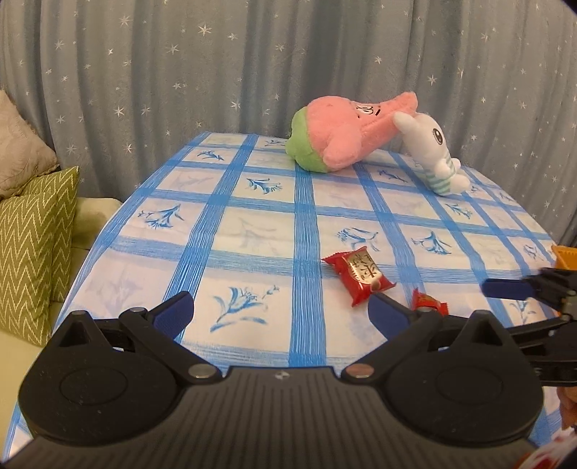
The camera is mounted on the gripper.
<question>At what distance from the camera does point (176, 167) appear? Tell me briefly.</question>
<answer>Roughly 0.436 m.</answer>
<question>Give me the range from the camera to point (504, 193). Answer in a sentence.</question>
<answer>It's roughly 0.519 m from the lens.</answer>
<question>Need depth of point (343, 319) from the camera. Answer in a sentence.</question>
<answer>The depth is 0.223 m.</answer>
